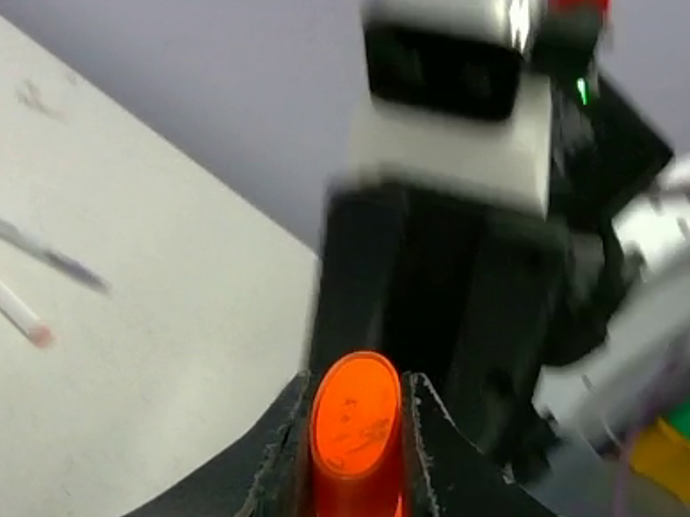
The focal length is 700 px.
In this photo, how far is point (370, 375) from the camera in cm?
12.4

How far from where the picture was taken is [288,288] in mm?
708

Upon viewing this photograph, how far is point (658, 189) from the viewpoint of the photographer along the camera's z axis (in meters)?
0.351

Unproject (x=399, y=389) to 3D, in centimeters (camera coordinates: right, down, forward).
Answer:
(1.0, 2.3, 12.2)

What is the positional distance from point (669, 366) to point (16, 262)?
0.478 m

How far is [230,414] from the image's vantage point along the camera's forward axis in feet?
1.776

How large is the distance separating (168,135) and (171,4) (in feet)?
0.476

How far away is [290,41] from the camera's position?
747 mm

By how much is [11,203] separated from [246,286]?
20.9 cm

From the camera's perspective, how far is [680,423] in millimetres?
838

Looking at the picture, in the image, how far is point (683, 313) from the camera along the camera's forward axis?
18.07 inches

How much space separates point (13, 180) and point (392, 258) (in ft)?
1.619

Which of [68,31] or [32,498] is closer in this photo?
[32,498]

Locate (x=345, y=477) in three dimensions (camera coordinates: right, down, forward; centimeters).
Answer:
(0.0, 3.5, 11.2)

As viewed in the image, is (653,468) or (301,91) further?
(653,468)

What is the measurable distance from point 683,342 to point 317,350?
0.383 meters

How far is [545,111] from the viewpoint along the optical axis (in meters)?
0.187

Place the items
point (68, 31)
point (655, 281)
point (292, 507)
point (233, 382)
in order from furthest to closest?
1. point (68, 31)
2. point (233, 382)
3. point (655, 281)
4. point (292, 507)

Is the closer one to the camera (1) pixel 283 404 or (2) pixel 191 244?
(1) pixel 283 404

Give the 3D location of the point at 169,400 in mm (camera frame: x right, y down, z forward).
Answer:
(-126, 103, 515)

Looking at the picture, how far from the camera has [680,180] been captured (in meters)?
0.355

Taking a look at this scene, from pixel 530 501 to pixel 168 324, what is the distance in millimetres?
516

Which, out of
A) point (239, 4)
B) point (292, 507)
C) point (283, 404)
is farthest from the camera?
point (239, 4)
